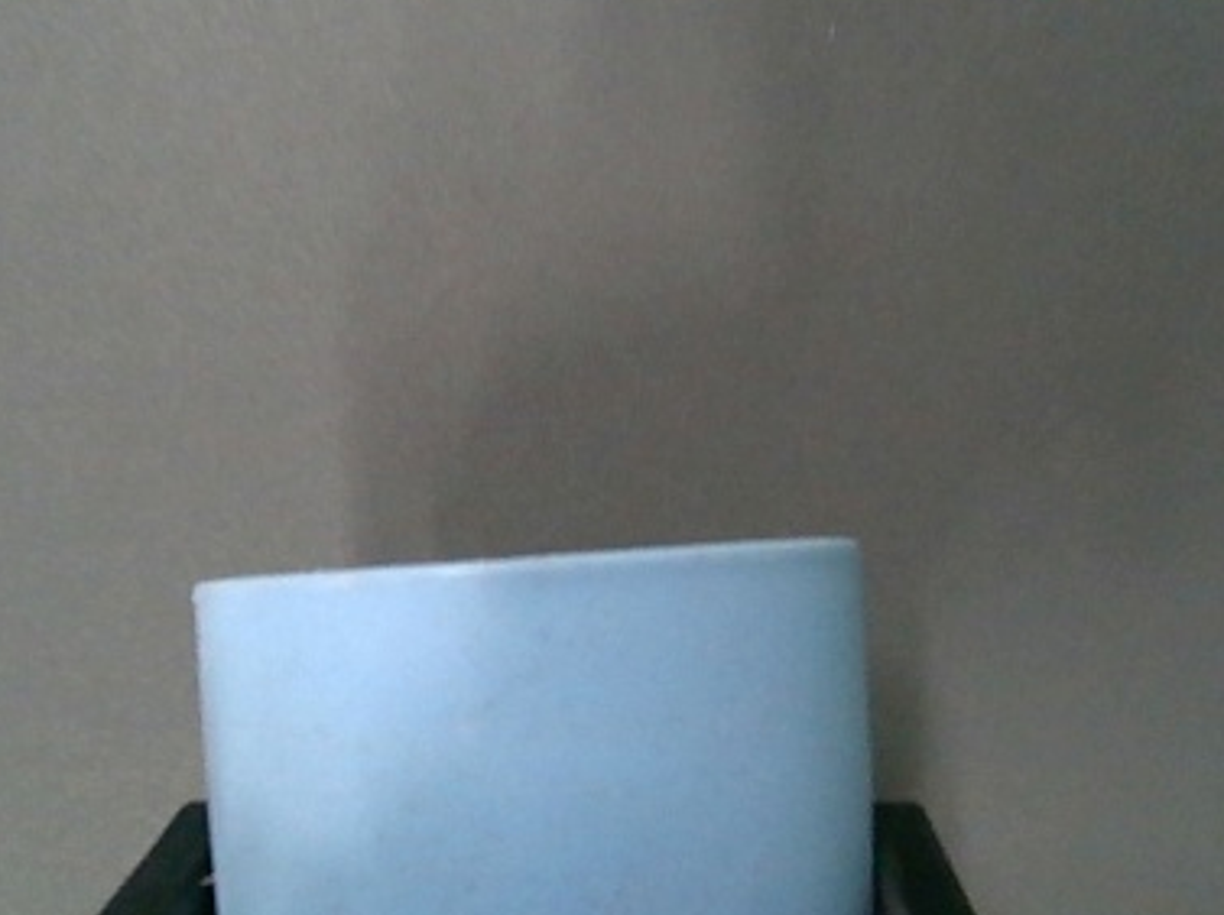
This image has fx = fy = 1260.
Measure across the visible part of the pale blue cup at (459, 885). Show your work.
Actual span ≈ 6.7 cm
Opposite edges: (219, 899), (867, 863)
Span in pixels = √((867 - 219)² + (899 - 863)²) = 649 px
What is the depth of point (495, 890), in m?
0.115
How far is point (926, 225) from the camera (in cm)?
22.2
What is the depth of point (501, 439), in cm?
21.8
